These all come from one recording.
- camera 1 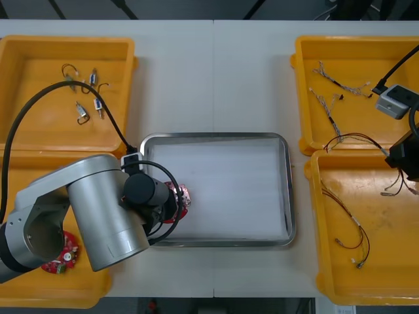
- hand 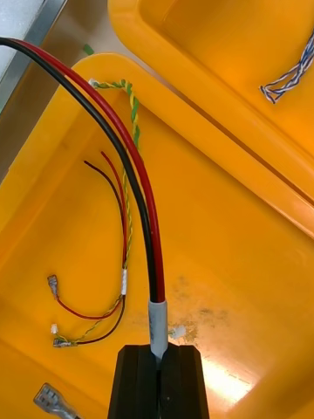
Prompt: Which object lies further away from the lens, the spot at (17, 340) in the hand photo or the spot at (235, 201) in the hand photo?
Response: the spot at (17, 340) in the hand photo

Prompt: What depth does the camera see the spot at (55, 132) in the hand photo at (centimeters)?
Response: 18.9 centimetres

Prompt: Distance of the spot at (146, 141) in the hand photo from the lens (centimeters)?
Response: 25.1 centimetres

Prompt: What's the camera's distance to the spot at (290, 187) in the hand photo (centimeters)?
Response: 18.7 centimetres

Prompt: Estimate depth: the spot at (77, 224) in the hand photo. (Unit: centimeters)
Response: 28.1 centimetres

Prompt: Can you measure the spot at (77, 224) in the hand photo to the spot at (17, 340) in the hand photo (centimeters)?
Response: 14.3 centimetres

